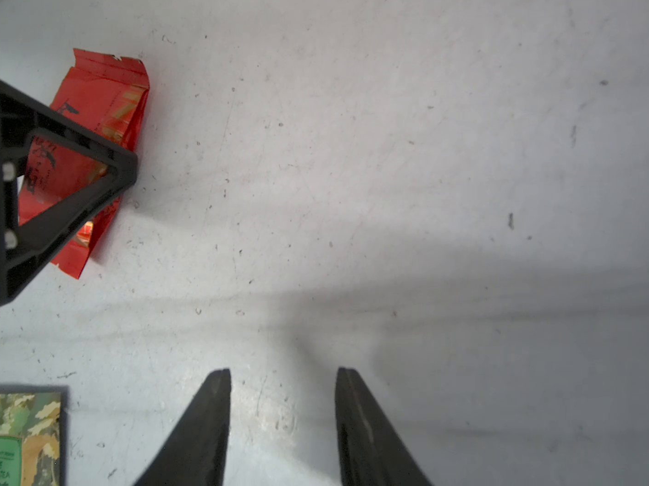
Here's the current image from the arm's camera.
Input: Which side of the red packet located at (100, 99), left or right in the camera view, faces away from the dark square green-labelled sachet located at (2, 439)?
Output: Right.
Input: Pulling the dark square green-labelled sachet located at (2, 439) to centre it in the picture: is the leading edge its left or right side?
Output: Right.
